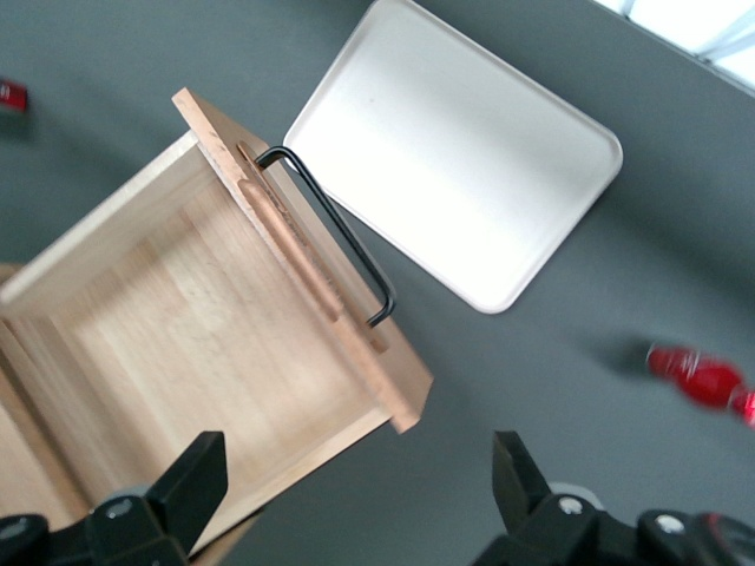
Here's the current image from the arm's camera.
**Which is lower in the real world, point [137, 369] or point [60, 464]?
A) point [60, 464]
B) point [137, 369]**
B

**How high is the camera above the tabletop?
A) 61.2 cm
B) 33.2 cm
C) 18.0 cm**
A

